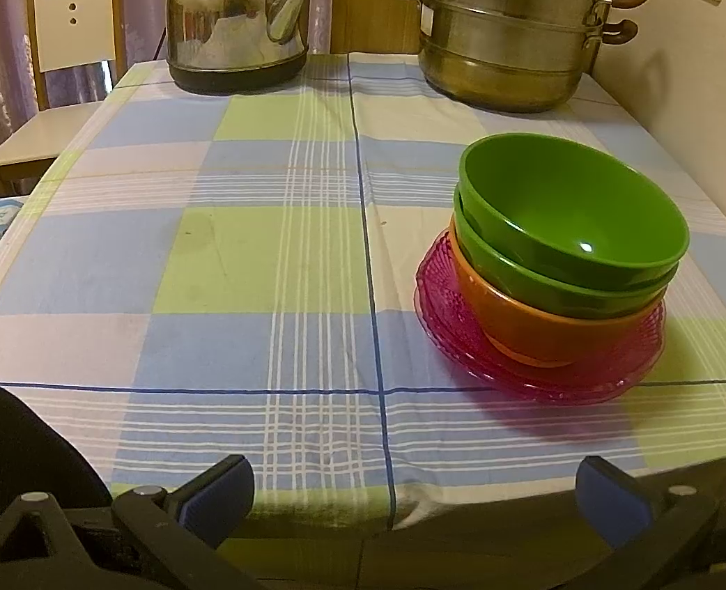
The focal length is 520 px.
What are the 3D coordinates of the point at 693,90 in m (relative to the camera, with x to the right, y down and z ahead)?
(0.468, -0.310, 0.605)

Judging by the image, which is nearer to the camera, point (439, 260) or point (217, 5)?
point (439, 260)

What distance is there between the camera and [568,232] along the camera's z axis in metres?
0.36

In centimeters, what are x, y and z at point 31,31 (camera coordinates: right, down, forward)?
(-117.3, -93.1, 137.0)

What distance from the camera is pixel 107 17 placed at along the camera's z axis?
1.38 metres

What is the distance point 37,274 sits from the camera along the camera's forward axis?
42.3 cm

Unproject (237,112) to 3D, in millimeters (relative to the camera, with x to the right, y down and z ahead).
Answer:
(-174, -249, 668)

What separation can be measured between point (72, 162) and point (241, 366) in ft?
1.36

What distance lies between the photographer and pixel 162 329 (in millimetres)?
382

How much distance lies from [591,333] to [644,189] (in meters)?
0.12

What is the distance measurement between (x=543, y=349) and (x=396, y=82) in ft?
1.94

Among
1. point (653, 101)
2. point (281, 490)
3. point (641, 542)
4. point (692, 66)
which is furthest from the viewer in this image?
point (653, 101)

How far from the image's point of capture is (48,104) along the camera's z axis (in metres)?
1.57

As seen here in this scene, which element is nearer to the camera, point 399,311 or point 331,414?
point 331,414

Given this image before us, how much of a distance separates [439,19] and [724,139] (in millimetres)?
424

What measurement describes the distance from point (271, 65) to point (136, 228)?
0.36 metres

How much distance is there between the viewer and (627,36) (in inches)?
23.68

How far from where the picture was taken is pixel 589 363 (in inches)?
12.21

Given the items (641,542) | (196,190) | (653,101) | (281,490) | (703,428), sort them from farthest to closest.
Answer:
(653,101) > (196,190) > (703,428) > (281,490) > (641,542)

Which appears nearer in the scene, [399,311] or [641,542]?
[641,542]

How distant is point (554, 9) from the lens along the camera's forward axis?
1.900 feet

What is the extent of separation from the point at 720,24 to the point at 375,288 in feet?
1.99

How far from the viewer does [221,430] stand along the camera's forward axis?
1.054 feet
